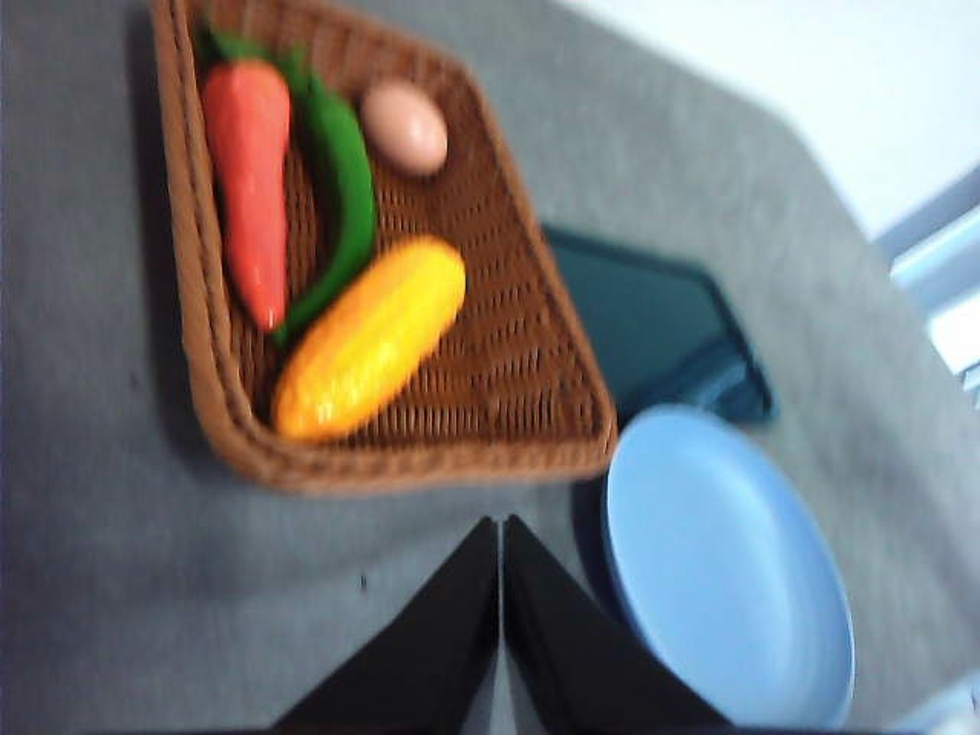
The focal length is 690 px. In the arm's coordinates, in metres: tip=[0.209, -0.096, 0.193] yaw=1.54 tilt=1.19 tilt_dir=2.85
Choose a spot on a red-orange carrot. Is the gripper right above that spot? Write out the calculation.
Red-orange carrot: at (251, 167)
Spot straight below the gripper: below the image
Gap right in the image ≈ -0.066 m
Gap up in the image ≈ 0.223 m
Image right, in the arm's axes = (cos(yaw), sin(yaw)) = (cos(1.54), sin(1.54)) = (0.031, 1.000)
Image up, in the arm's axes = (-sin(yaw), cos(yaw)) = (-1.000, 0.031)
Move = gap right · image right + gap up · image up = -0.066 · (0.031, 1.000) + 0.223 · (-1.000, 0.031) = (-0.225, -0.059) m
Goal = tip + move = (0.209, -0.096) + (-0.225, -0.059) = (-0.016, -0.155) m
Length of the move = √((-0.225)² + (-0.059)²) = 0.233 m
Lined up (within 0.02 m)? 0.233 ≥ 0.02, so no
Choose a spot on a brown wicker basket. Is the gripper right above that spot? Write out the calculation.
Brown wicker basket: at (507, 383)
Spot straight below the gripper: below the image
Gap right in the image ≈ 0.090 m
Gap up in the image ≈ 0.186 m
Image right, in the arm's axes = (cos(yaw), sin(yaw)) = (cos(1.54), sin(1.54)) = (0.031, 1.000)
Image up, in the arm's axes = (-sin(yaw), cos(yaw)) = (-1.000, 0.031)
Move = gap right · image right + gap up · image up = 0.090 · (0.031, 1.000) + 0.186 · (-1.000, 0.031) = (-0.183, 0.096) m
Goal = tip + move = (0.209, -0.096) + (-0.183, 0.096) = (0.026, 0.000) m
Length of the move = √((-0.183)² + 0.096²) = 0.207 m
Lined up (within 0.02 m)? 0.207 ≥ 0.02, so no
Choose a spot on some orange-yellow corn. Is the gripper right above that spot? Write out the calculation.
Orange-yellow corn: at (369, 336)
Spot straight below the gripper: below the image
Gap right in the image ≈ 0.002 m
Gap up in the image ≈ 0.148 m
Image right, in the arm's axes = (cos(yaw), sin(yaw)) = (cos(1.54), sin(1.54)) = (0.031, 1.000)
Image up, in the arm's axes = (-sin(yaw), cos(yaw)) = (-1.000, 0.031)
Move = gap right · image right + gap up · image up = 0.002 · (0.031, 1.000) + 0.148 · (-1.000, 0.031) = (-0.148, 0.007) m
Goal = tip + move = (0.209, -0.096) + (-0.148, 0.007) = (0.061, -0.089) m
Length of the move = √((-0.148)² + 0.007²) = 0.148 m
Lined up (within 0.02 m)? 0.148 ≥ 0.02, so no
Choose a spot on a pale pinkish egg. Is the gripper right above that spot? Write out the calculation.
Pale pinkish egg: at (403, 127)
Spot straight below the gripper: below the image
Gap right in the image ≈ 0.000 m
Gap up in the image ≈ 0.325 m
Image right, in the arm's axes = (cos(yaw), sin(yaw)) = (cos(1.54), sin(1.54)) = (0.031, 1.000)
Image up, in the arm's axes = (-sin(yaw), cos(yaw)) = (-1.000, 0.031)
Move = gap right · image right + gap up · image up = 0.000 · (0.031, 1.000) + 0.325 · (-1.000, 0.031) = (-0.325, 0.010) m
Goal = tip + move = (0.209, -0.096) + (-0.325, 0.010) = (-0.116, -0.086) m
Length of the move = √((-0.325)² + 0.010²) = 0.325 m
Lined up (within 0.02 m)? 0.325 ≥ 0.02, so no
